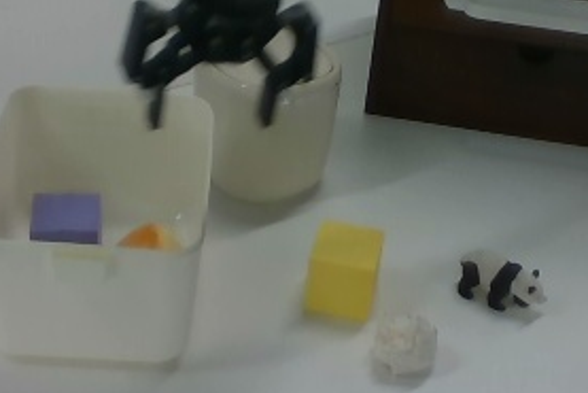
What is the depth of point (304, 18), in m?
0.981
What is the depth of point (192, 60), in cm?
96.2
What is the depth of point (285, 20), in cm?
98.0
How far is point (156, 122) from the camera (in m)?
0.996
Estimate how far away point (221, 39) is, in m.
0.955
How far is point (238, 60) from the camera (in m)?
0.983
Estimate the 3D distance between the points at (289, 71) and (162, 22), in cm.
11.6
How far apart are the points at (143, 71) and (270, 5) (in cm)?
10.9
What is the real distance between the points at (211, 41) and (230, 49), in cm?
2.5
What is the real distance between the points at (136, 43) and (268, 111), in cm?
13.1
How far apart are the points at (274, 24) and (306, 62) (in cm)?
4.7
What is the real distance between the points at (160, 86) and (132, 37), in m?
0.043
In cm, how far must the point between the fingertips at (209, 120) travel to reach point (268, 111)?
4.8
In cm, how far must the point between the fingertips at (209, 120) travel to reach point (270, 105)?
5.0
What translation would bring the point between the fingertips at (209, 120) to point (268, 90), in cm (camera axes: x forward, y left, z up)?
-0.7, -4.7, 2.3
